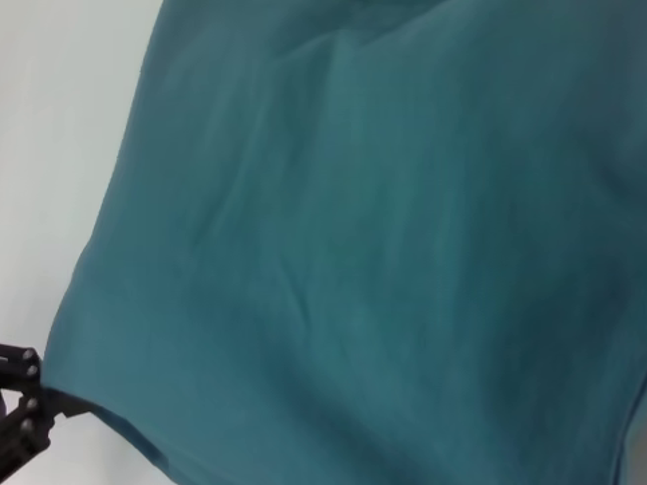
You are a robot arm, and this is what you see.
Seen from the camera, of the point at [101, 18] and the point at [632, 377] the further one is the point at [101, 18].
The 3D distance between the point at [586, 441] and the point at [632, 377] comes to 2cm.
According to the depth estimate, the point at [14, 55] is 56cm from the camera.
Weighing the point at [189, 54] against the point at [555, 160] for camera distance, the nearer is the point at [555, 160].
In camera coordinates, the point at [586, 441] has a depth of 23cm.
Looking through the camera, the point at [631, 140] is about 24cm away.
